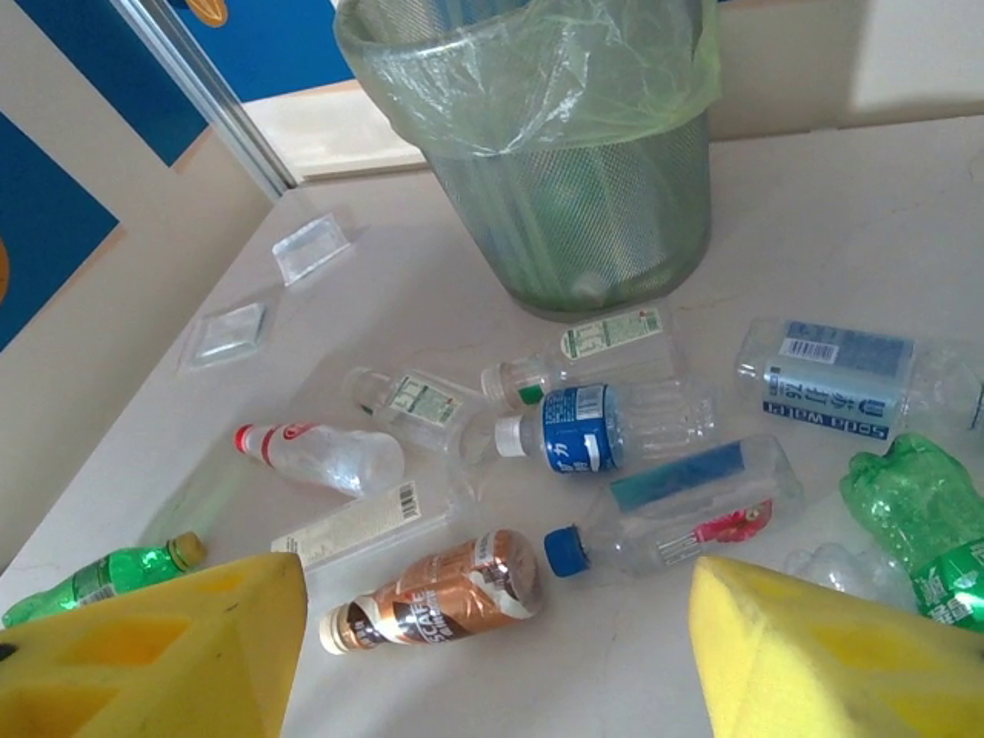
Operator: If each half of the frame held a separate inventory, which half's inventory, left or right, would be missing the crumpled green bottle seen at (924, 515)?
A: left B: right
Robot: A
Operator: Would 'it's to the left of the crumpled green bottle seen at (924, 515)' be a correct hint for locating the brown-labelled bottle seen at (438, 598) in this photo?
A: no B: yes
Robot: B
